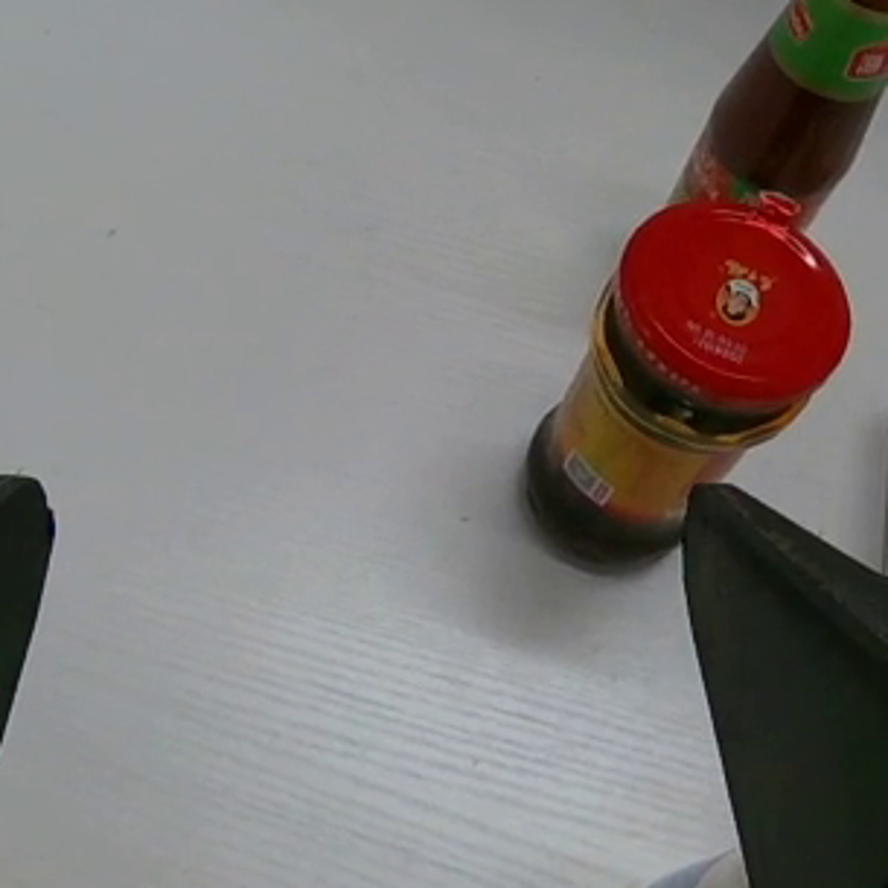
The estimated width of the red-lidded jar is 5.8 centimeters.
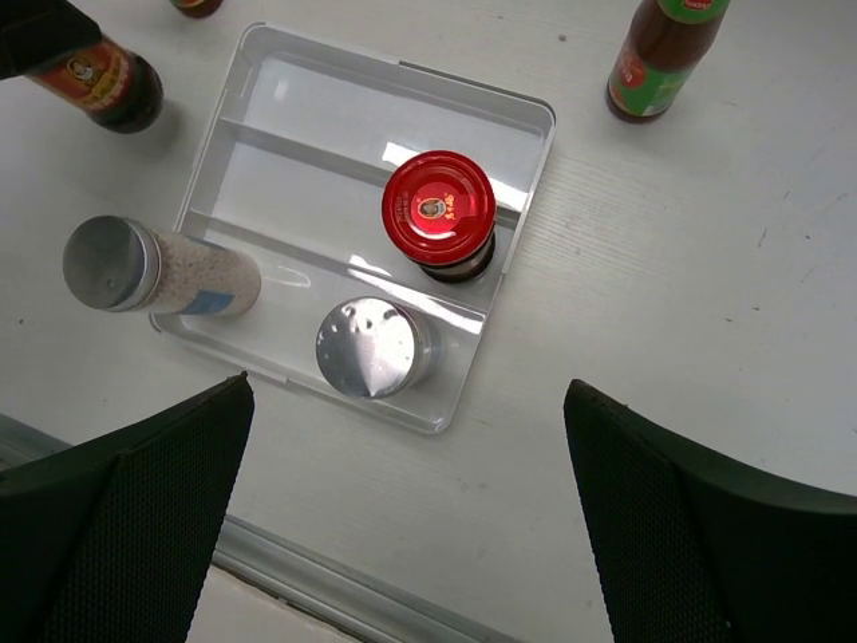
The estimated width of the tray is 27.0 centimeters.
